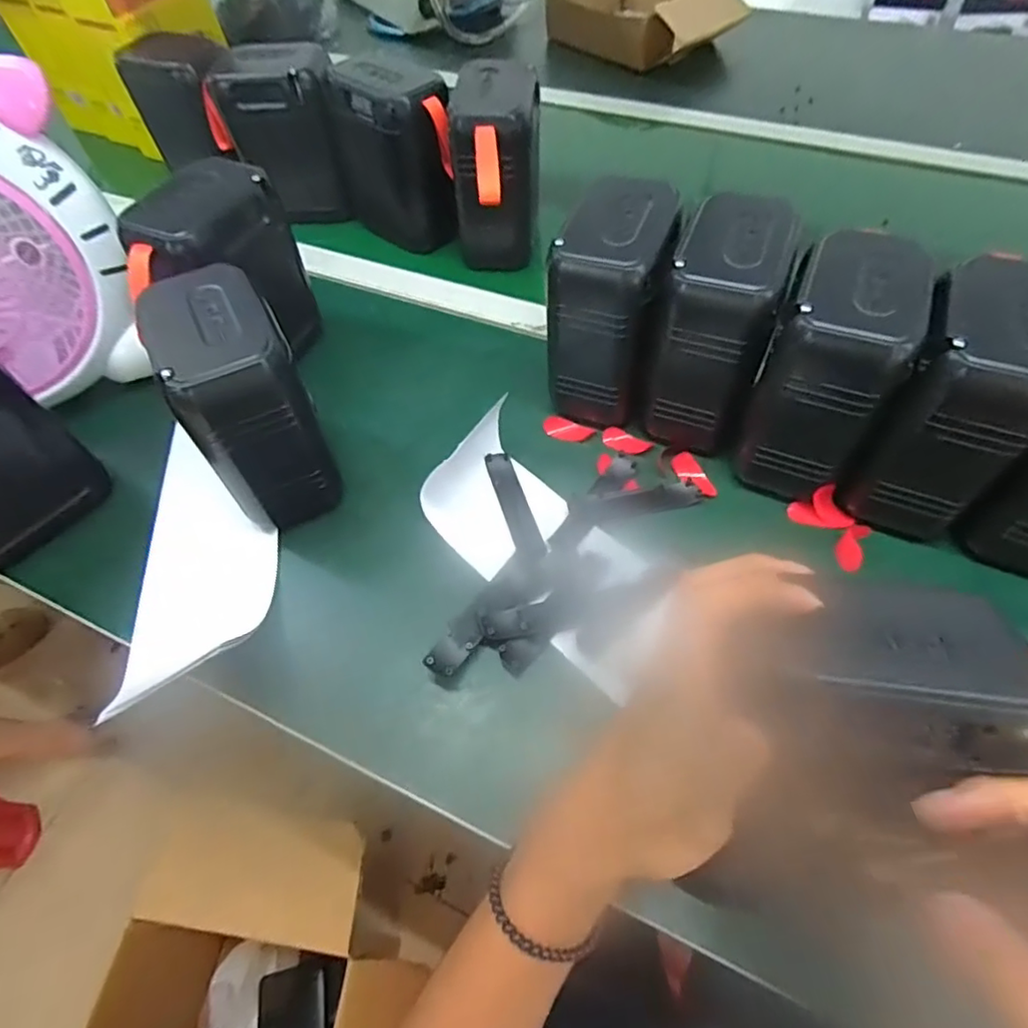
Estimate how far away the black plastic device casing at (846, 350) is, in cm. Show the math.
Opposite edges: (892, 234), (781, 499)
Real size ≈ 19.6 cm
Apparent size = √((892 - 781)² + (499 - 234)²) = 287 px
Focal length ≈ 580 px
Distance from the camera = focal length × real size / apparent size = 580 × 19.6 / 287 = 39.6 cm
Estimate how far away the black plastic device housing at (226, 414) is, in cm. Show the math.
Opposite edges: (187, 272), (293, 528)
Real size ≈ 19.7 cm
Apparent size = √((293 - 187)² + (528 - 272)²) = 277 px
Distance from the camera = focal length × real size / apparent size = 580 × 19.7 / 277 = 41.2 cm
